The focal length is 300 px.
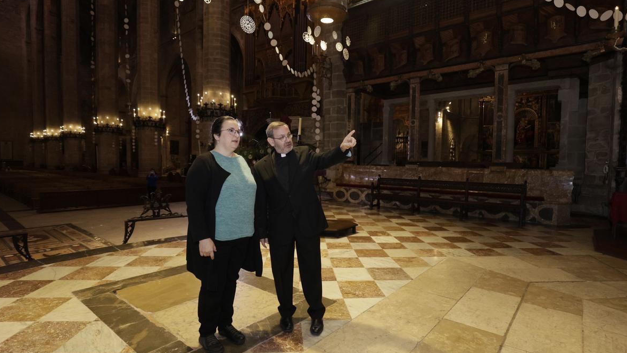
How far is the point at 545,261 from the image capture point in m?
4.00

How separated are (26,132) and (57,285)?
1321 inches

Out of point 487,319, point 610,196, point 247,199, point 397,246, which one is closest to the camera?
point 247,199

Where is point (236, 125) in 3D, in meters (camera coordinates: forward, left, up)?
(2.05, 0.53, 0.35)

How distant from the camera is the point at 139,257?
398cm

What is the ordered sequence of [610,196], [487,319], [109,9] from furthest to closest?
[109,9]
[610,196]
[487,319]

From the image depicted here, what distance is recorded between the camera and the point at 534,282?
3.27 m

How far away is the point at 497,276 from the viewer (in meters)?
3.44

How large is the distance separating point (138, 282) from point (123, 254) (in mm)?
1348

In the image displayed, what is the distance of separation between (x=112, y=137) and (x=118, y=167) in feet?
10.8

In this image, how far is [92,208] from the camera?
8555 millimetres

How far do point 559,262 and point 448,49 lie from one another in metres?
6.89

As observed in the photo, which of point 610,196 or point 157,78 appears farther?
point 157,78

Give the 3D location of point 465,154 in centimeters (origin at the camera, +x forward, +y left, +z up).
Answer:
(1672, -855, 125)

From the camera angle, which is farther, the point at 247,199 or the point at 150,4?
the point at 150,4

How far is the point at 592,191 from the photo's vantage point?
7718 millimetres

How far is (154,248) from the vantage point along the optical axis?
440cm

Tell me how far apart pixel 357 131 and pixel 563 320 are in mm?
10108

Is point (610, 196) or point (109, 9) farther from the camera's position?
point (109, 9)

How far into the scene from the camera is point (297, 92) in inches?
592

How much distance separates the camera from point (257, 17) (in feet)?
53.7

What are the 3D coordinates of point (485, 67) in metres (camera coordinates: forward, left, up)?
(8.26, -4.77, 3.02)

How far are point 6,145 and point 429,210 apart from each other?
35.0m
